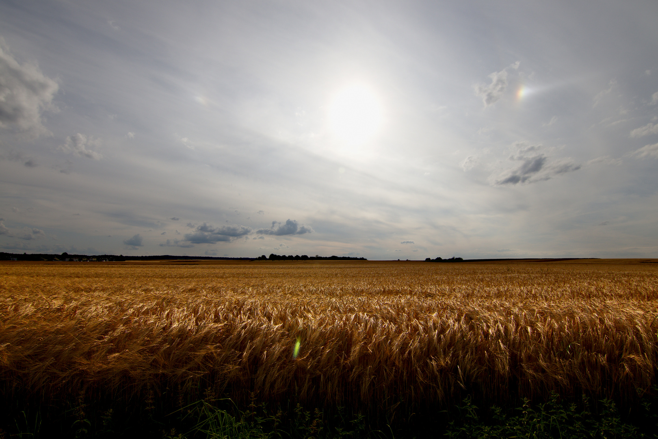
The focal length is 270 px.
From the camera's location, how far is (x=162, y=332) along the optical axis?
4160 millimetres

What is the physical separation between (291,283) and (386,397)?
14056 mm

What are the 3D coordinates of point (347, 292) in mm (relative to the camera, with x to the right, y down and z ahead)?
(866, 3397, 12812)

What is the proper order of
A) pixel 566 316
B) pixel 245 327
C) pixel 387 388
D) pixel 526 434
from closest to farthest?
1. pixel 526 434
2. pixel 387 388
3. pixel 245 327
4. pixel 566 316

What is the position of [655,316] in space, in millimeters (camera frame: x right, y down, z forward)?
(6304, 1871, 5281)

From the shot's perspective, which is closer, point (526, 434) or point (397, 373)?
point (526, 434)

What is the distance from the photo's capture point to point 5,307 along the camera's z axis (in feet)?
19.9

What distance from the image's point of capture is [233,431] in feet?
9.18

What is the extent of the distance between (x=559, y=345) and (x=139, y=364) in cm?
587

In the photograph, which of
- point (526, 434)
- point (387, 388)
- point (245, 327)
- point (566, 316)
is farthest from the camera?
point (566, 316)

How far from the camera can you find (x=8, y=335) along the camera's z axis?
12.7 feet

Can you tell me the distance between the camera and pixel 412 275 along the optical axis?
1038 inches

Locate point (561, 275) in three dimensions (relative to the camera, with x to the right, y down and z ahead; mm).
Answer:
(21065, 5068, 24812)

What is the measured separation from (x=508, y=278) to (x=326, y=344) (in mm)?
22692

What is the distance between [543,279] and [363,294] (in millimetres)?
17173

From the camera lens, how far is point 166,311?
18.1ft

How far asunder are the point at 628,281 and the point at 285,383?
2477cm

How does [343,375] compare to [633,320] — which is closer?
[343,375]

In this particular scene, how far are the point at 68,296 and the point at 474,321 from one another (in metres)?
11.4

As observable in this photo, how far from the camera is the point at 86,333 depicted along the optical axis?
4066mm

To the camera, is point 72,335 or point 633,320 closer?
point 72,335

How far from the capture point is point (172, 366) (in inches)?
140

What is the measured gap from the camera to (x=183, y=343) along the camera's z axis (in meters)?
3.83
